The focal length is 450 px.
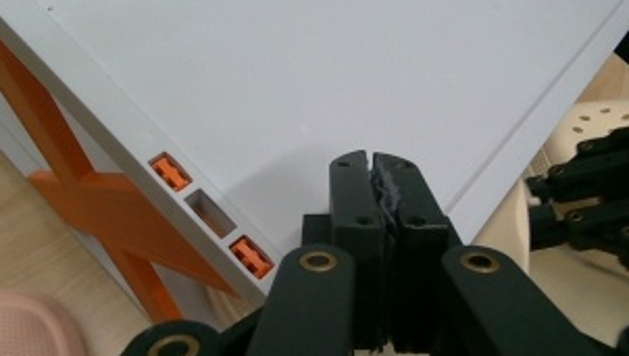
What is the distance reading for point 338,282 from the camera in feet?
0.220

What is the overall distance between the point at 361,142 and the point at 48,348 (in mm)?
180

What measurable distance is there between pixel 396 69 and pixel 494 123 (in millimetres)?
36

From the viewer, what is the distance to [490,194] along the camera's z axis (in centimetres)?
12.5

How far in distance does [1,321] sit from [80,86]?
0.159 meters

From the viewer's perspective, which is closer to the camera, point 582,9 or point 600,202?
point 582,9

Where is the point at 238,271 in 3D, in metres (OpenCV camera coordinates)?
(-0.016, 0.020, 0.096)

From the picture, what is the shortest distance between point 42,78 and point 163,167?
0.041m

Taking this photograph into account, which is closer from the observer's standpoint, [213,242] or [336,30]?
[213,242]

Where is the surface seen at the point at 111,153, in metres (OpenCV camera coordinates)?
(-0.049, -0.006, 0.109)

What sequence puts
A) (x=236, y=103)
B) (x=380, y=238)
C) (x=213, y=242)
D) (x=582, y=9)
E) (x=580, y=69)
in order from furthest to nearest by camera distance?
(x=582, y=9), (x=580, y=69), (x=236, y=103), (x=213, y=242), (x=380, y=238)

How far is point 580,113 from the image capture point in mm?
340

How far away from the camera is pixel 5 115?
0.268 meters

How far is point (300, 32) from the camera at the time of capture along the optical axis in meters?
0.136

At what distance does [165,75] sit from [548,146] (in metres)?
0.289

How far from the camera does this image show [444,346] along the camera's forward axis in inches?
3.01

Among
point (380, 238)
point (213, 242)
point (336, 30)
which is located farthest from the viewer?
point (336, 30)

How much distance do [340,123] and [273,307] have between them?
0.234 ft

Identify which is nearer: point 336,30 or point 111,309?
point 336,30

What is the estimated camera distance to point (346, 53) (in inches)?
5.42

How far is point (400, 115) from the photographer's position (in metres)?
0.132

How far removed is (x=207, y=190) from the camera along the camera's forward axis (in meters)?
0.101

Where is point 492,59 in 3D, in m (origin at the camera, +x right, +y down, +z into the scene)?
(0.062, -0.042, 0.157)
